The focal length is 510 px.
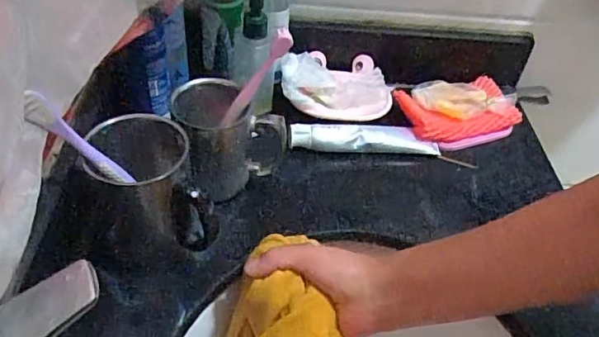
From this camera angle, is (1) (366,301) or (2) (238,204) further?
(2) (238,204)

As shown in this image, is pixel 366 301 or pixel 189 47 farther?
pixel 189 47

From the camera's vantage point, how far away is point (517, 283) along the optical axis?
0.383 m

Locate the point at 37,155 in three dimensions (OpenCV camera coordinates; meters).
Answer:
(-0.185, -0.009, 0.359)

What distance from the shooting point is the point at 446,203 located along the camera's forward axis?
0.574 metres

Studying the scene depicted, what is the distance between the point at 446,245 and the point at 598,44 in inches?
19.32

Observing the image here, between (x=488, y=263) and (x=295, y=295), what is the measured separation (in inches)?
6.01

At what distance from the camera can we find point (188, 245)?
1.474 feet

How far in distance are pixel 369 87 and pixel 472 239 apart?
303 millimetres

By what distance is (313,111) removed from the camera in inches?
24.43

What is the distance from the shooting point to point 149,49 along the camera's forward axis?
0.506 meters

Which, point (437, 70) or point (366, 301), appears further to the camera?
point (437, 70)

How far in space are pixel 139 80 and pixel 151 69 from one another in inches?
0.70

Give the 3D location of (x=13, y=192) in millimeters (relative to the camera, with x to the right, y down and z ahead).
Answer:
(-183, 15, 325)

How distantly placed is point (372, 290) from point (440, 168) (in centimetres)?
24.6

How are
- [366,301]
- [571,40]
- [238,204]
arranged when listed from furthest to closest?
[571,40] > [238,204] > [366,301]

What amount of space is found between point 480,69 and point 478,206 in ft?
0.786

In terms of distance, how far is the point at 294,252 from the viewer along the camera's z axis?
421 millimetres

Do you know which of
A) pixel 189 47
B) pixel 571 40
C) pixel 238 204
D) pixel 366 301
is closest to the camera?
pixel 366 301

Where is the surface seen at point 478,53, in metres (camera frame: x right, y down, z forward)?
(0.248, -0.159, 0.702)

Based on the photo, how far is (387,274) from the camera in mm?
403

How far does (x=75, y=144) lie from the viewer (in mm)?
383

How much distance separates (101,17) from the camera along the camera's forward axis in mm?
405
